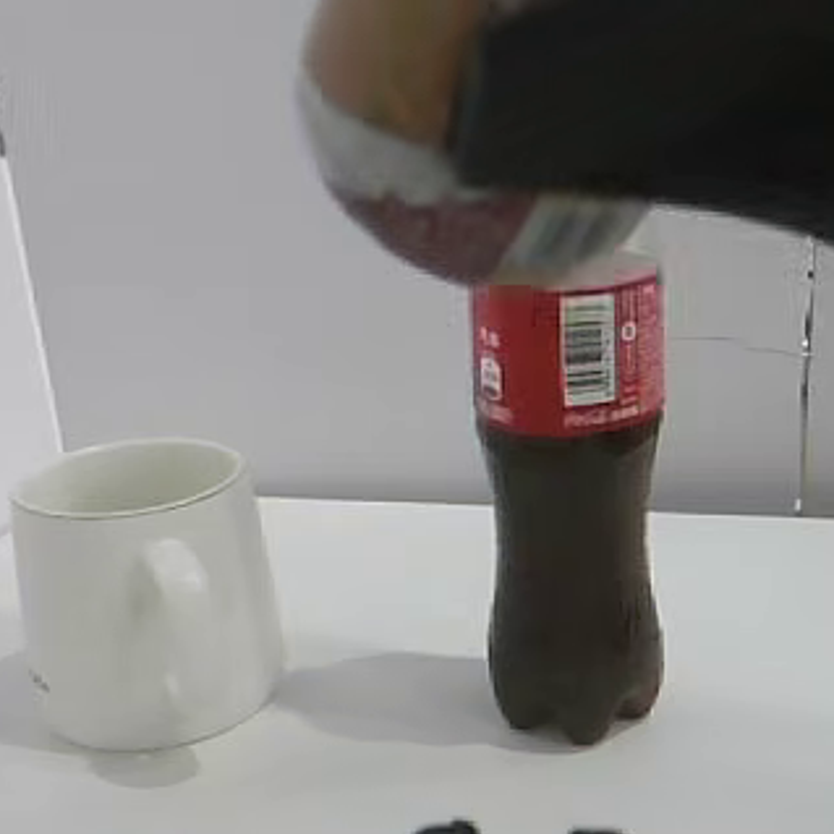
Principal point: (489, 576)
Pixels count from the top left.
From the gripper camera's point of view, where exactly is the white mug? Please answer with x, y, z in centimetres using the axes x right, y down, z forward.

(-11.3, 2.7, 43.5)

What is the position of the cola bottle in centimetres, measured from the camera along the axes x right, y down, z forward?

(2.4, -6.8, 39.5)

